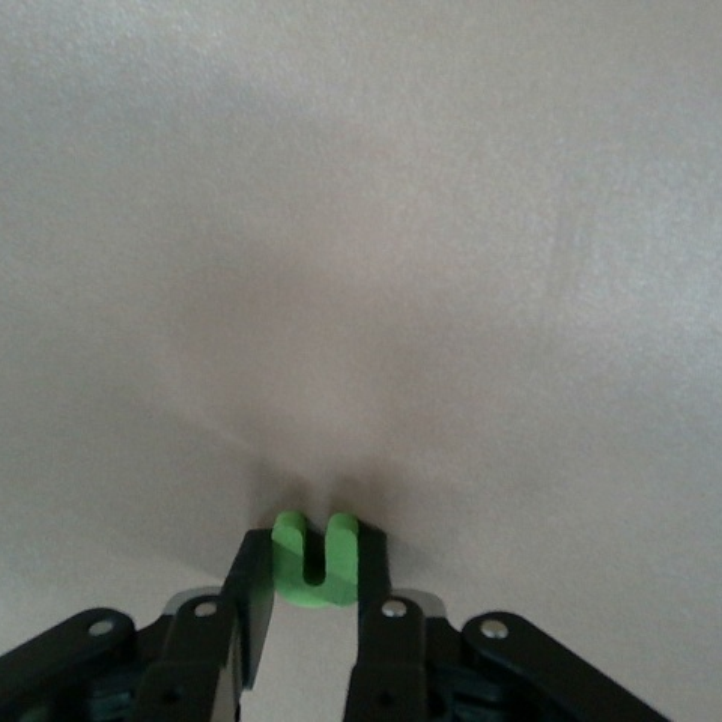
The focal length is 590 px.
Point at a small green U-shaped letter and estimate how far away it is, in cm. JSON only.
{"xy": [337, 587], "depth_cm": 14.8}
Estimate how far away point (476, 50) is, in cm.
12.5
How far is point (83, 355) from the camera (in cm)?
14.8
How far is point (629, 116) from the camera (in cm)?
12.6
